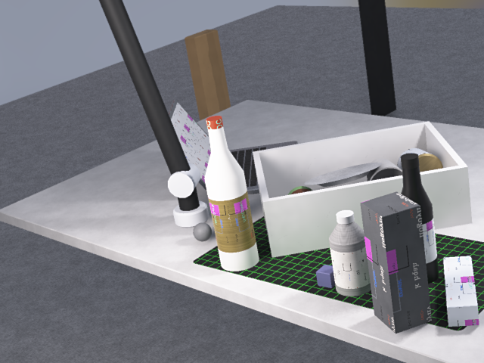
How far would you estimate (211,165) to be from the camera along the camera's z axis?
169.7 cm

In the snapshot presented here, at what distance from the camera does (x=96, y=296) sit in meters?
3.26

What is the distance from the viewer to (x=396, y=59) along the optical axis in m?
5.60

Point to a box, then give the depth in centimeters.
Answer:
(396, 261), 141.2 centimeters

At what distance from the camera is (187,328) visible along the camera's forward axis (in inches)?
115.70

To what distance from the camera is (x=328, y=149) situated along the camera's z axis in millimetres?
2014

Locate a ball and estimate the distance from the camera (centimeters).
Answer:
[202,231], 188.6 centimeters

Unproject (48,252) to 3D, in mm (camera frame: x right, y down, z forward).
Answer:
(-793, 292, 3697)

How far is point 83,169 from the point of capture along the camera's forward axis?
15.157ft

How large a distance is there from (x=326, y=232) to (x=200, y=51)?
1.89 m

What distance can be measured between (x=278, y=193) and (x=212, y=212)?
1.133 feet

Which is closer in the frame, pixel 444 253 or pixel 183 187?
pixel 444 253

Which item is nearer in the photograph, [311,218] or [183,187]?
[311,218]

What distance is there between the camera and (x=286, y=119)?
2.60 meters

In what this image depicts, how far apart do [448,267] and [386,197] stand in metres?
0.21

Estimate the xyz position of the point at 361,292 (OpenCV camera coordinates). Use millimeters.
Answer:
(209, 194, 1586)

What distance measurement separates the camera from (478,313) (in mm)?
1429

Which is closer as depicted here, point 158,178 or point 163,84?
point 158,178

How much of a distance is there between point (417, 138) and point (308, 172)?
0.25 meters
